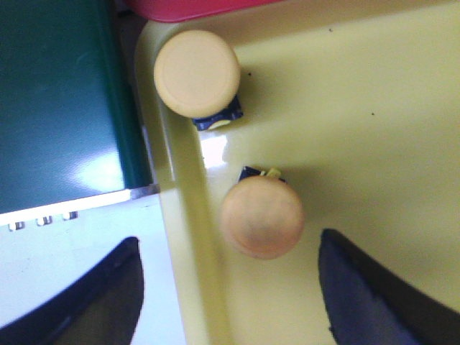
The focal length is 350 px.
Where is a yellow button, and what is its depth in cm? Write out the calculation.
Pixel: (197, 66)
Opposite edges: (196, 30), (196, 117)
Span in the image = 117 - 30 = 87 px
Real span ≈ 3.8 cm
Depth = focal length × real span / span in the image = 350 × 3.8 / 87 = 15.3 cm
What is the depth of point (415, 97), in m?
0.222
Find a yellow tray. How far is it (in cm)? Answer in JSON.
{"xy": [348, 93], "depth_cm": 22.4}
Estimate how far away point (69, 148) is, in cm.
16.8
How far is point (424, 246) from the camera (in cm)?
22.4
